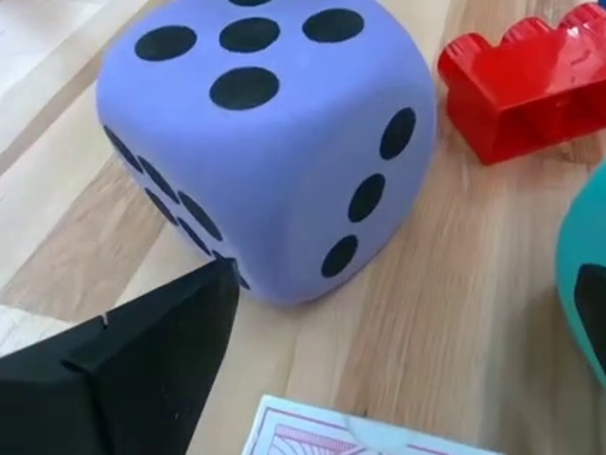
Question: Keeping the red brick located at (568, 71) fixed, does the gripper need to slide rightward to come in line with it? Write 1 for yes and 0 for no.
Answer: 1

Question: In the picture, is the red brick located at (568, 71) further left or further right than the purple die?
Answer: right

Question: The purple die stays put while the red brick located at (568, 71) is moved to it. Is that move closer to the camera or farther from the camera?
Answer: closer

